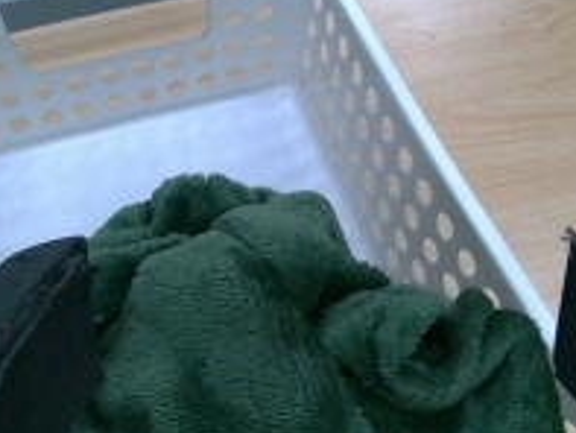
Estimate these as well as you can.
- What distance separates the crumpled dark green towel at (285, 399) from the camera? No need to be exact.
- 139mm.
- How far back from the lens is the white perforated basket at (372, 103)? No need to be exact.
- 231mm.
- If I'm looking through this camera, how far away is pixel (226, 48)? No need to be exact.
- 279mm.
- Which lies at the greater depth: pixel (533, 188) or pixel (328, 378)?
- Pixel (533, 188).
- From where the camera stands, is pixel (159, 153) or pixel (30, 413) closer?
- Pixel (30, 413).
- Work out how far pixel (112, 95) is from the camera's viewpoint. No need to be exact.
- 276mm.
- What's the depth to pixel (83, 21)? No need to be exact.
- 280mm.
